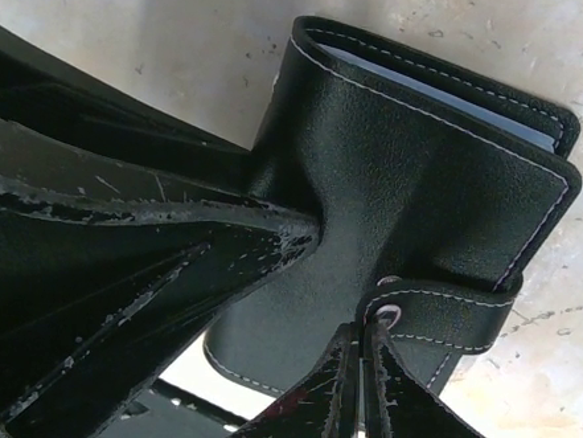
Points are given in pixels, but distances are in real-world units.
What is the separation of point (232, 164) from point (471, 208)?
61 mm

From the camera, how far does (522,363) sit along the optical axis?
166 millimetres

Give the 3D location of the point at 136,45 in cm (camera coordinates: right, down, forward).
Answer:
(-4.1, -4.6, 16.4)

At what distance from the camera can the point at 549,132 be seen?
0.13 m

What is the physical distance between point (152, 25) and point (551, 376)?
0.15 m

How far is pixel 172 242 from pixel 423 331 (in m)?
0.07

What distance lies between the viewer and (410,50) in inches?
5.44

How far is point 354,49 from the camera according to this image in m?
0.14

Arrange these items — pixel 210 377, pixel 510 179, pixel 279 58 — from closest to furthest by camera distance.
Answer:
pixel 510 179 < pixel 279 58 < pixel 210 377

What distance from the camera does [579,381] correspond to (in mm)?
162

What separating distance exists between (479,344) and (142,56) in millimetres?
120

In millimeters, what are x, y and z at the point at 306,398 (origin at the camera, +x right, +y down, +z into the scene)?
(2, 29, 92)

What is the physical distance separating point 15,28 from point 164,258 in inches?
3.80

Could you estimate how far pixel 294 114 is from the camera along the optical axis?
0.454ft

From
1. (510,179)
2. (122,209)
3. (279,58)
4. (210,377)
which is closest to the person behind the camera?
(122,209)

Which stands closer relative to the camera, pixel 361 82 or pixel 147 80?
pixel 361 82

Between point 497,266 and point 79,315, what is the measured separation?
0.306 ft

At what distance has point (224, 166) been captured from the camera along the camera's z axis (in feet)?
0.49

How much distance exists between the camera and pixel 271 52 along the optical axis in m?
0.15

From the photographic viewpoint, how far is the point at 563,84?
0.13 meters

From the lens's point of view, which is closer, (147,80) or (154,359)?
(154,359)

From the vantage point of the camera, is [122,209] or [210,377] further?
[210,377]

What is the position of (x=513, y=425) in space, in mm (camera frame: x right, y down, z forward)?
(73, 68, 177)
